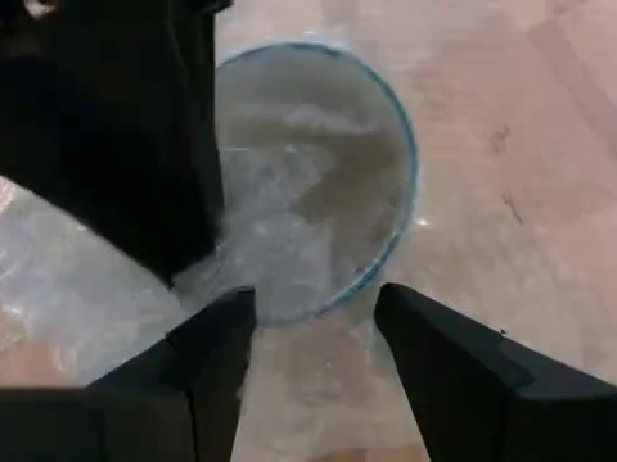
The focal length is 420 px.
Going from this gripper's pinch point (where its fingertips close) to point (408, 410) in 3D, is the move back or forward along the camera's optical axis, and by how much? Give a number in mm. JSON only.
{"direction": "forward", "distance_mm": 75}

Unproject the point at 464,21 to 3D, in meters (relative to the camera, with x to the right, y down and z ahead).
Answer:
(0.085, -0.115, 0.232)

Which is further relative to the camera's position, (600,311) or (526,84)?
(526,84)

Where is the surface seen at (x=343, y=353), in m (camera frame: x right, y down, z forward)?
(0.017, 0.059, 0.199)

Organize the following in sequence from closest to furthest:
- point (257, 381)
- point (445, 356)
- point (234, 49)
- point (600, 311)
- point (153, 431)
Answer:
1. point (153, 431)
2. point (445, 356)
3. point (600, 311)
4. point (257, 381)
5. point (234, 49)

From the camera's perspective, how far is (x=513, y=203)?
0.197 meters

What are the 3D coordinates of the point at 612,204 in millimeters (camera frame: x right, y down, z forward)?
(131, -11, 186)

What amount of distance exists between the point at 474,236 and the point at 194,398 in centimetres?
17.0

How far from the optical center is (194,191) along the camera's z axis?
112 millimetres

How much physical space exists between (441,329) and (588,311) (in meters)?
0.134

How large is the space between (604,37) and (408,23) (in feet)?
0.314

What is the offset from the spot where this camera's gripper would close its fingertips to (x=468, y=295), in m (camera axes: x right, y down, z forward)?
(0.068, 0.009, 0.082)

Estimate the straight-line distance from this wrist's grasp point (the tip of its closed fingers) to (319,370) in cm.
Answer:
10.2

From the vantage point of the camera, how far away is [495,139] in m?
0.208

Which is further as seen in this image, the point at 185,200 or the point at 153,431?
the point at 185,200

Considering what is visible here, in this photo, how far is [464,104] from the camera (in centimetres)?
21.8

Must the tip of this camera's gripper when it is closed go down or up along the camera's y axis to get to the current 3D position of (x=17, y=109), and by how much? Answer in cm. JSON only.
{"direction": "up", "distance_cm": 4.5}

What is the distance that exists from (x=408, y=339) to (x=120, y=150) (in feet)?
0.259

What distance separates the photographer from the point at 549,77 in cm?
21.0

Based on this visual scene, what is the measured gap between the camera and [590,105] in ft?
0.657

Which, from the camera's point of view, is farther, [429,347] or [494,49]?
[494,49]

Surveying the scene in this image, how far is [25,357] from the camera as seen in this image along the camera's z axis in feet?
0.834

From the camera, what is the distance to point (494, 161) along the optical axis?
0.205m

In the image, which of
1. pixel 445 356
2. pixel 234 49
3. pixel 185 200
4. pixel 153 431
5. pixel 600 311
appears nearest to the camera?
pixel 153 431

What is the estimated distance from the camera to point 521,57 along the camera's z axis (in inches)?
8.54

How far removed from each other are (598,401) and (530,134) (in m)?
0.187
